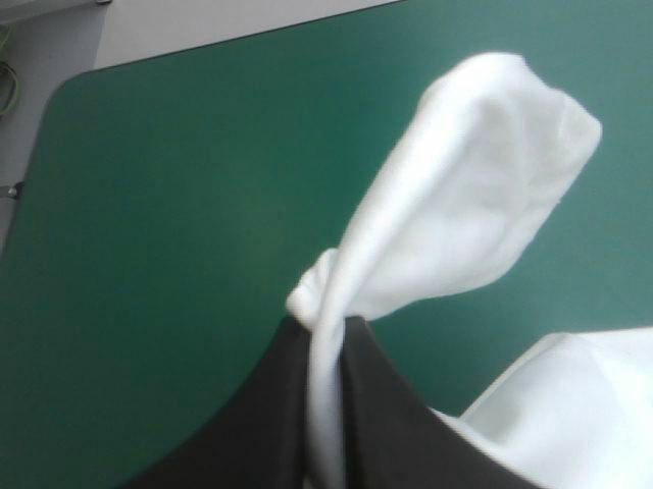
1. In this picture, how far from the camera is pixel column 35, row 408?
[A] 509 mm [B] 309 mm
[B]
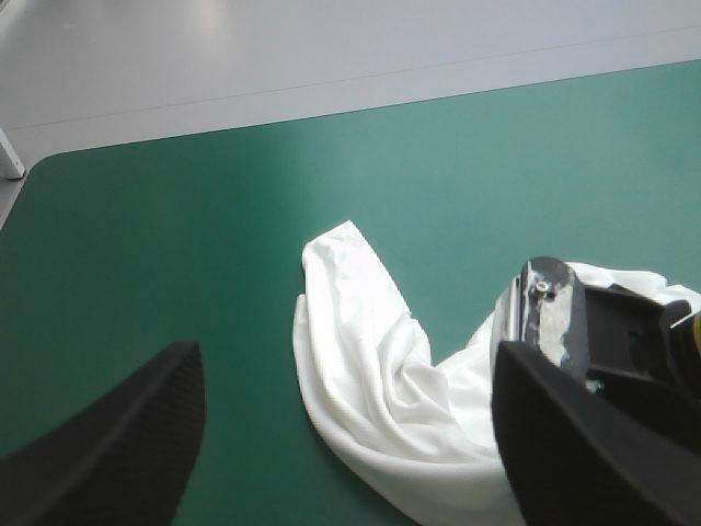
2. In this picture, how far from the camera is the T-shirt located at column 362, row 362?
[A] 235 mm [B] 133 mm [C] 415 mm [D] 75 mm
[C]
